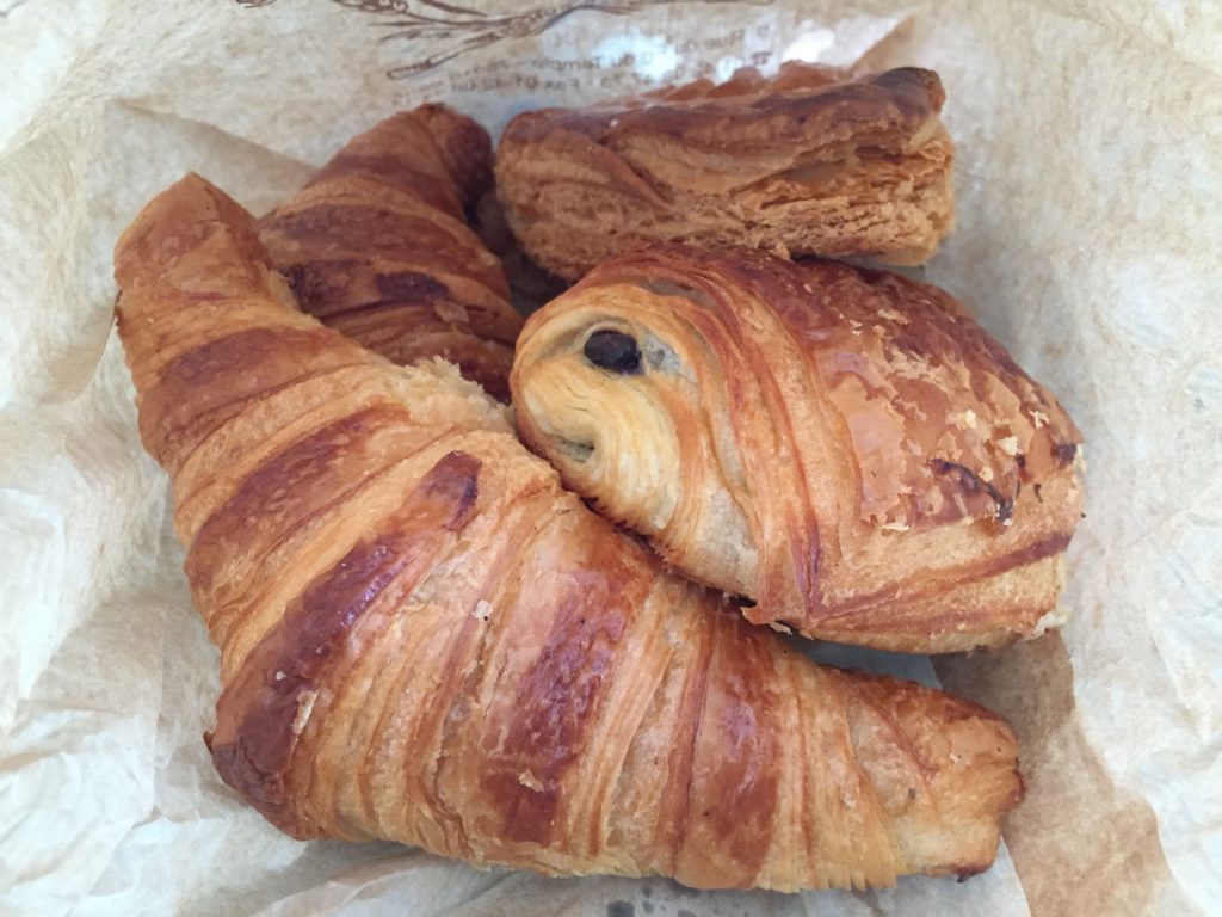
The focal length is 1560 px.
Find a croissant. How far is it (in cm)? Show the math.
Pixel: (494, 622)
Endpoints: (121, 336), (964, 873)
Apparent size = sqrt((964 - 121)^2 + (873 - 336)^2) = 1000 px
Real size: about 15.5 cm
Depth = focal length * real size / apparent size = 1560 * 15.5 / 1000 = 24.2 cm
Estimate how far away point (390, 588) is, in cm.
23.3
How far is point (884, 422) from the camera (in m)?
0.235
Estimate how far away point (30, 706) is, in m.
0.236
